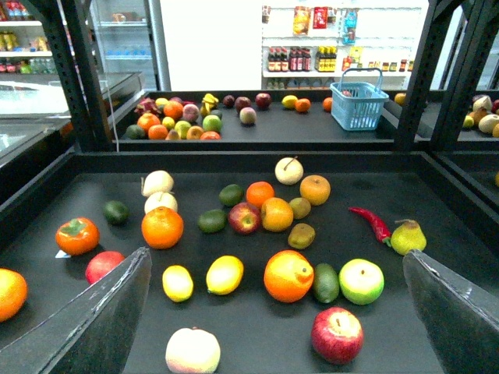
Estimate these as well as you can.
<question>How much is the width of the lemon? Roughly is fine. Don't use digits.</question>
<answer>seventy-four millimetres</answer>
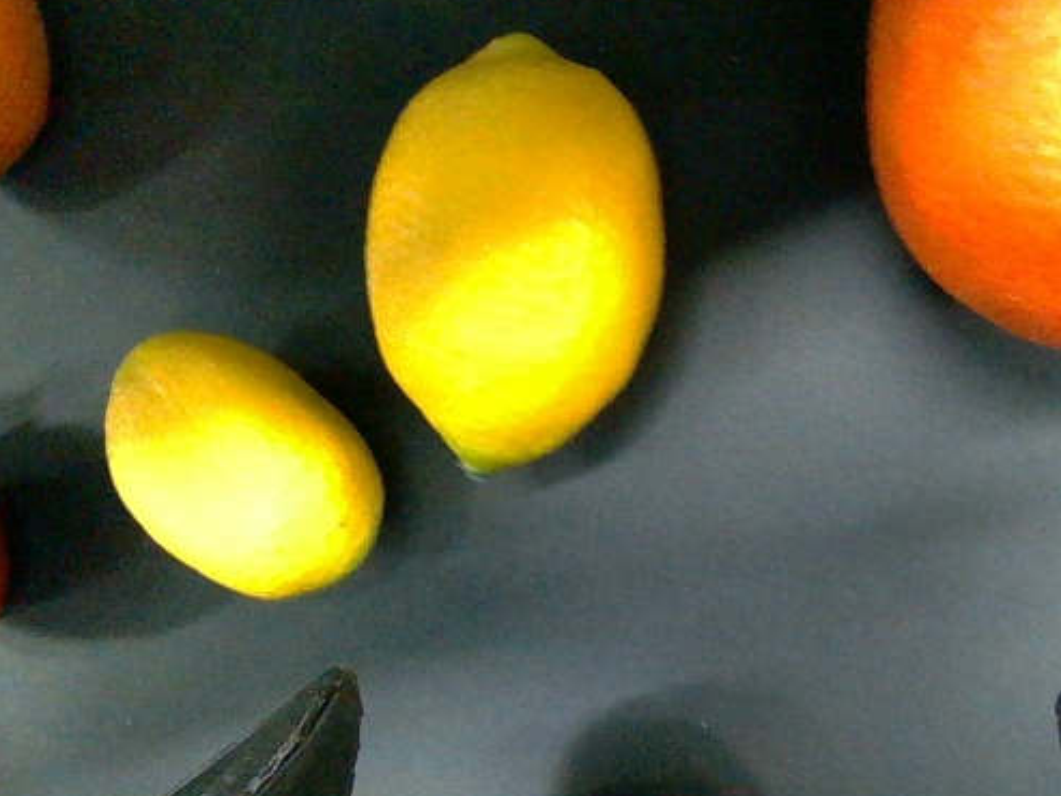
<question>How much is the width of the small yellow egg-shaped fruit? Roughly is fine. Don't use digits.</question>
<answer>fifty-three millimetres</answer>
